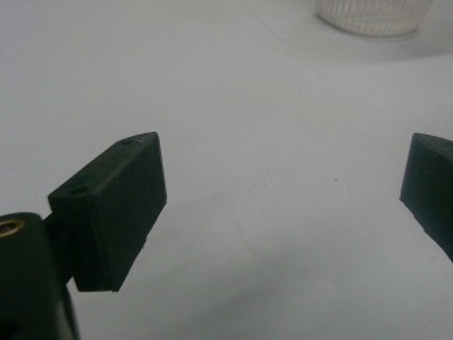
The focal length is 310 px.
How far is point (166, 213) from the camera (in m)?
0.15
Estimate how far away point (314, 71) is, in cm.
25.8
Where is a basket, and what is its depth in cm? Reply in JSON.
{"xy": [373, 16], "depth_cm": 30.3}
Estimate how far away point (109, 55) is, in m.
0.24
